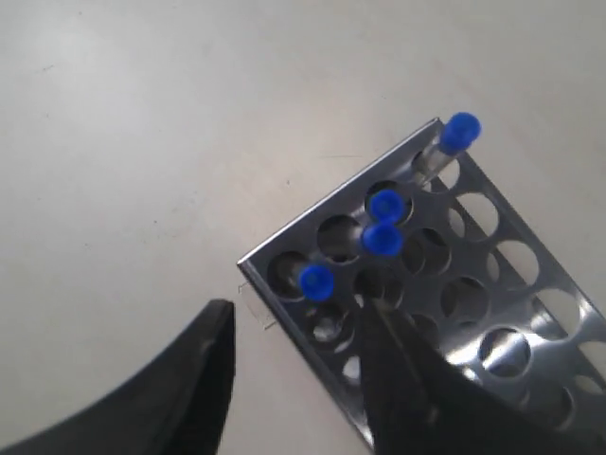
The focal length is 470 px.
### Is the pointing axis of your fingers within 2 inches of the blue cap at (464,128)?
No

### tcp to the blue cap at (464,128) along the approach axis, how far
(Unit: inches) Use a full sentence.
Looking down the gripper's axis, the fingertips are behind the blue cap at (464,128) by 2.4 inches.

